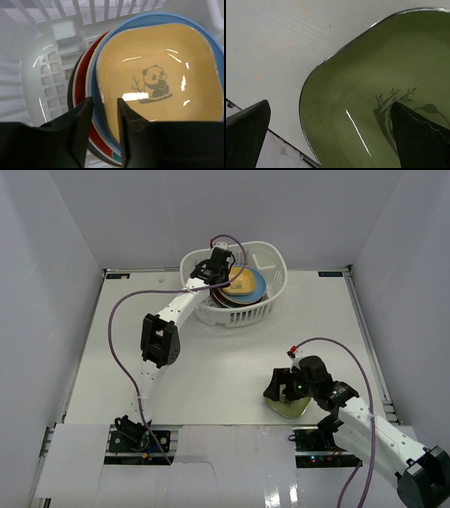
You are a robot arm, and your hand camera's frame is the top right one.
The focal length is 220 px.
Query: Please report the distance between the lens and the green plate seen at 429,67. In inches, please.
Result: Depth: 5.7 inches.
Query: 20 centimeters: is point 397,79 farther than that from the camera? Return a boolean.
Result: false
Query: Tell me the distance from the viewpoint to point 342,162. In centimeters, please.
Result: Its depth is about 18.2 centimeters.
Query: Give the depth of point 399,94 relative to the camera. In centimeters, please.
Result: I'd say 16.1 centimeters.
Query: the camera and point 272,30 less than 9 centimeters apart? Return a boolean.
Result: false
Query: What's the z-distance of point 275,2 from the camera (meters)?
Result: Around 0.201 meters.
